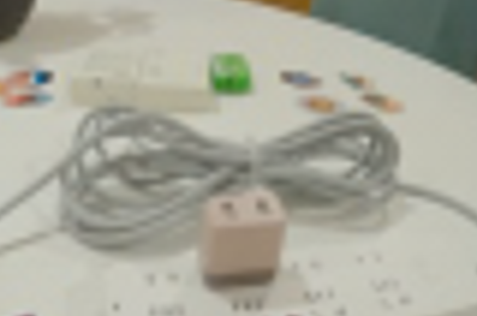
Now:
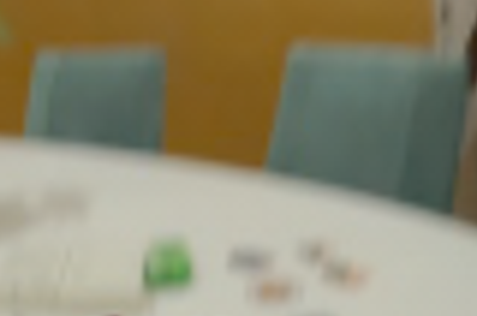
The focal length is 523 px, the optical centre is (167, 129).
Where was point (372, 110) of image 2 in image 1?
out of view
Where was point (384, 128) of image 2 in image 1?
out of view
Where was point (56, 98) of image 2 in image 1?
out of view
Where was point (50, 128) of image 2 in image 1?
out of view
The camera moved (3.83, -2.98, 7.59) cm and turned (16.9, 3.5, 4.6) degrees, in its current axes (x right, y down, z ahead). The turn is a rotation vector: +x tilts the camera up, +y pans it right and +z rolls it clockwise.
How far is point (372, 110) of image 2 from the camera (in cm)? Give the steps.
In image 1: out of view, so can't triangulate
Depth by eye ~ 109.7 cm
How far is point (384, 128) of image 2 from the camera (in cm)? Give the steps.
In image 1: out of view, so can't triangulate
Depth by eye ~ 106.7 cm
